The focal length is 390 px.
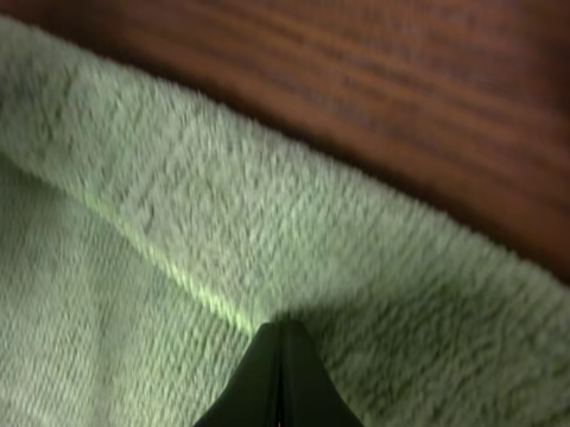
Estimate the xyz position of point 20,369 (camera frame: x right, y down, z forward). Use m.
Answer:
(-0.079, 0.047, 0.114)

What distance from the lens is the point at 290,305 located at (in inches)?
3.73

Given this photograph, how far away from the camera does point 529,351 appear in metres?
0.083

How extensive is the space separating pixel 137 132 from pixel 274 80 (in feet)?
0.132

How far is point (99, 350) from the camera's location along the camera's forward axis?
0.106m

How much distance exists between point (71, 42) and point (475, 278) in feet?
0.445

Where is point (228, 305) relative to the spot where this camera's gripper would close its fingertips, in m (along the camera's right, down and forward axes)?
(-0.013, -0.011, 0.003)

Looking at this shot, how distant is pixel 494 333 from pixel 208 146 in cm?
8.0

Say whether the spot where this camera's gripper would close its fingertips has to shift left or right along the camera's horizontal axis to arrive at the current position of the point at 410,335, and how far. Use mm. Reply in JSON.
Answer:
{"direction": "right", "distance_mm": 30}

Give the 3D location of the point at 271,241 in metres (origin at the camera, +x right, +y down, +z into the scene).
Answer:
(-0.003, 0.007, 0.095)

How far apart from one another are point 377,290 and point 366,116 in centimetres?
4.4

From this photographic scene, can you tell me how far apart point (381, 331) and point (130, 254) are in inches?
2.71

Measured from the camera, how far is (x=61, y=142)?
109 mm

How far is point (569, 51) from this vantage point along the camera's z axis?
0.091 m

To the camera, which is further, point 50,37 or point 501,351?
point 50,37

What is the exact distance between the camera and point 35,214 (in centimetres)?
11.5

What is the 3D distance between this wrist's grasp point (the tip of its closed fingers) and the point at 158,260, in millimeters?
40

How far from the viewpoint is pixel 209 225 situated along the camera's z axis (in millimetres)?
98

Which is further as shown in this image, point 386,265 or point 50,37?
point 50,37

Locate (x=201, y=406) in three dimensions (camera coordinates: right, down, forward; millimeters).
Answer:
(-21, 49, 98)

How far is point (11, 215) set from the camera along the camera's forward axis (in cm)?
11.7

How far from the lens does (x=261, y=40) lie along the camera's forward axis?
0.354ft

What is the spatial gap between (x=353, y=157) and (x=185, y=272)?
0.173 feet
